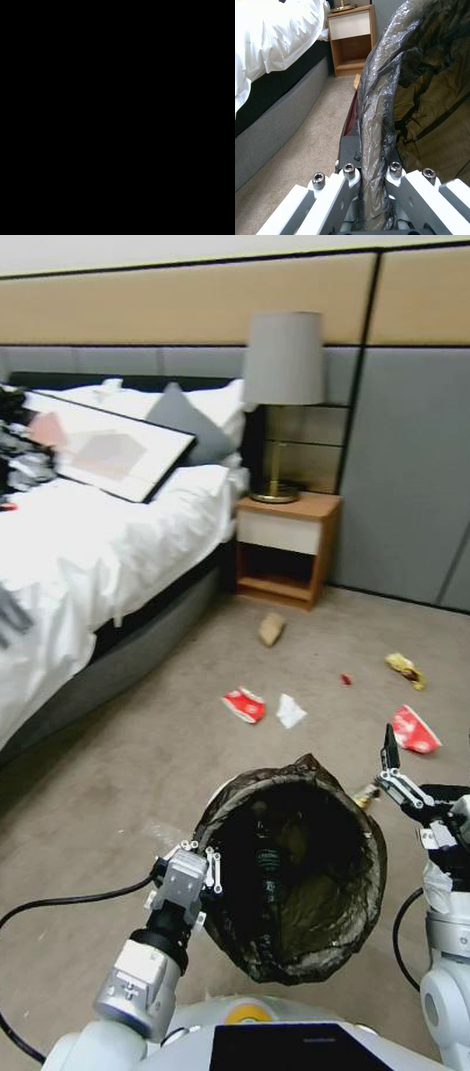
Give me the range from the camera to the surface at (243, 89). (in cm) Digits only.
57.5
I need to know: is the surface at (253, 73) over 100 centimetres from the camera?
Nope
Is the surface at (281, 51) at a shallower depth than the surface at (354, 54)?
Yep
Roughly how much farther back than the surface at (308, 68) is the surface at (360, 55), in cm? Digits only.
54.4
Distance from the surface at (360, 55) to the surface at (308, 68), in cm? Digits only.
71.6
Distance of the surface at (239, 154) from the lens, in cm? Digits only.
69.1
